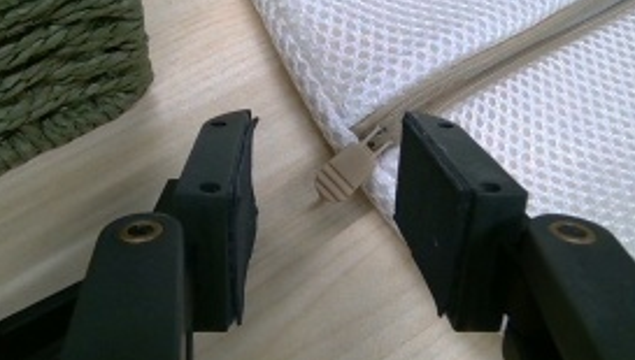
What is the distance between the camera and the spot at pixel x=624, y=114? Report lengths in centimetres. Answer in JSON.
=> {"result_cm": 16.2}
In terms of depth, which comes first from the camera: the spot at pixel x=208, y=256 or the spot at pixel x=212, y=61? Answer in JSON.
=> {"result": "spot at pixel x=208, y=256"}
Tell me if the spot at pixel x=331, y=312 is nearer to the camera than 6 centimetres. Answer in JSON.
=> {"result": false}
